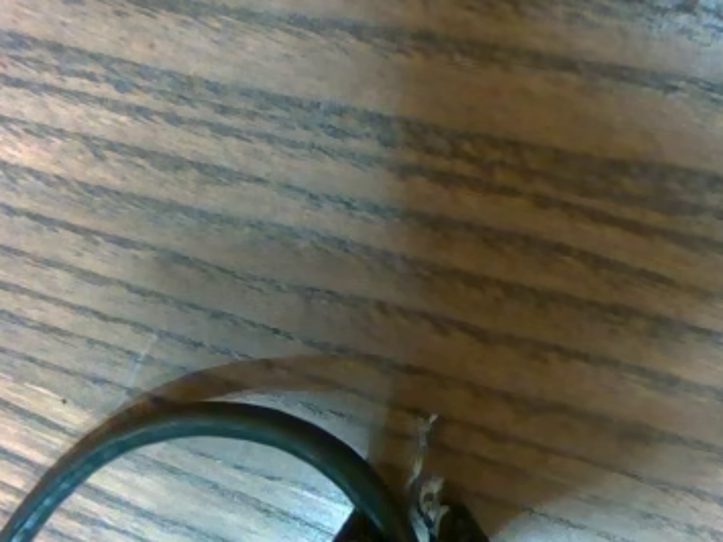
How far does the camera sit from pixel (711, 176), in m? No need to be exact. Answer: The depth is 0.07 meters.
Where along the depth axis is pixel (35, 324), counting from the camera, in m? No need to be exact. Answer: Around 0.10 meters.
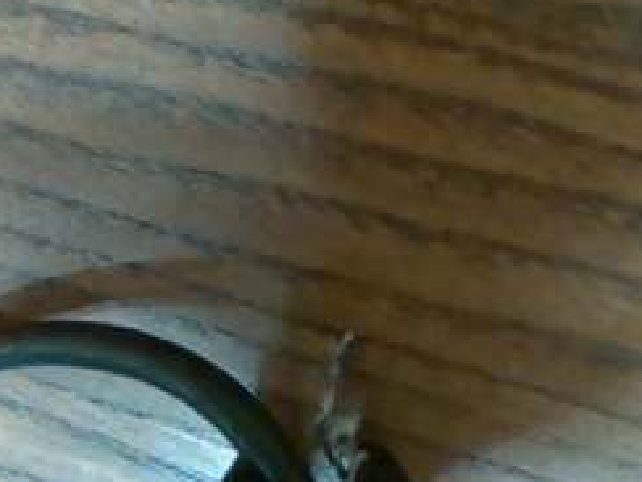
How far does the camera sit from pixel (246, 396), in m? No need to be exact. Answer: The depth is 0.09 meters.
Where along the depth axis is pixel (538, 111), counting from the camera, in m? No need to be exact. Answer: Around 0.08 meters.
